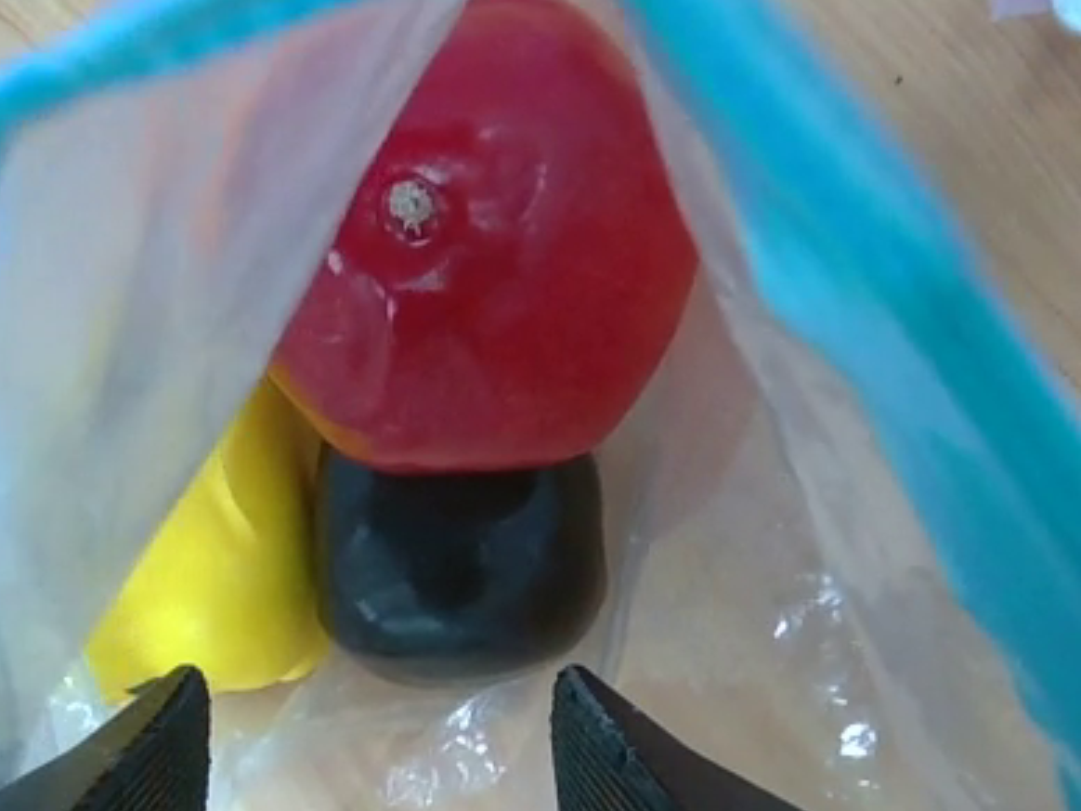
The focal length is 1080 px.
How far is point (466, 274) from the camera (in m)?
0.14
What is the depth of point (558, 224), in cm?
14.2
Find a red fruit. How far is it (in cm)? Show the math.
Location: (486, 321)
Edges: (409, 470), (622, 53)
Size in pixels = √((622 − 409)² + (470 − 53)²) = 468 px
Physical size ≈ 6.6 cm
Distance = focal length × physical size / size in pixels = 1080 × 6.6 / 468 = 15.2 cm
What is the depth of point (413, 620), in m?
0.20
